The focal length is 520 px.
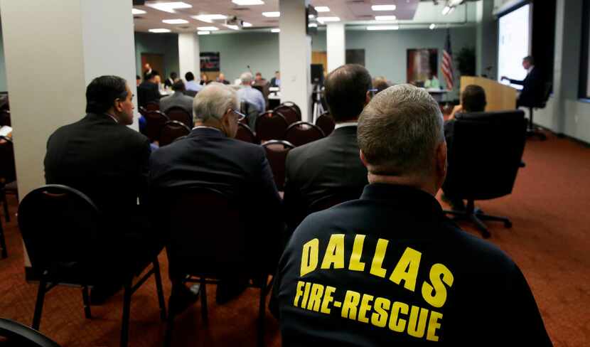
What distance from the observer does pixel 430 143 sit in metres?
1.03

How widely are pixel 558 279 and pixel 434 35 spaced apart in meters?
17.9

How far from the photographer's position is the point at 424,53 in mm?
19906

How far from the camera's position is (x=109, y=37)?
333 cm

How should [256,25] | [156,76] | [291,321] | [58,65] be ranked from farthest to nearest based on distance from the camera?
[256,25] > [156,76] > [58,65] > [291,321]

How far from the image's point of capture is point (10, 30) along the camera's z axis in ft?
10.4

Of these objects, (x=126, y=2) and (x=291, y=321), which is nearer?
(x=291, y=321)

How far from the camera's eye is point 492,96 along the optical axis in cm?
1048

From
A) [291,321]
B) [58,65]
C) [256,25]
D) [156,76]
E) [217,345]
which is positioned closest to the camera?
[291,321]

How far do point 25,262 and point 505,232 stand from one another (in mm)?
3571

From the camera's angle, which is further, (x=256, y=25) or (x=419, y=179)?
(x=256, y=25)

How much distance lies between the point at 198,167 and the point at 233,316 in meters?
0.99

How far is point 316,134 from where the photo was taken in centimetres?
434

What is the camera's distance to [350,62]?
20.4 m

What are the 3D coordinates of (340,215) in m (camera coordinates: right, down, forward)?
(0.09, 0.08, 1.03)

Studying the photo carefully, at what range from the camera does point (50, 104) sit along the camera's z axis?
3189mm

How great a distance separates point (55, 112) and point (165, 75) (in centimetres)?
2001

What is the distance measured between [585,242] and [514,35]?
34.5ft

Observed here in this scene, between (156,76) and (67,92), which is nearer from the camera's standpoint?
(67,92)

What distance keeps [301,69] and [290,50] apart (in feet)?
1.30

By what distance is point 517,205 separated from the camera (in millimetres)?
4992

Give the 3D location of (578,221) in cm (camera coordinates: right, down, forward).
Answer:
(243, 41, 442)

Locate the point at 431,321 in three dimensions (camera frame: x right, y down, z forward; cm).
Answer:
(24, 26, 90)
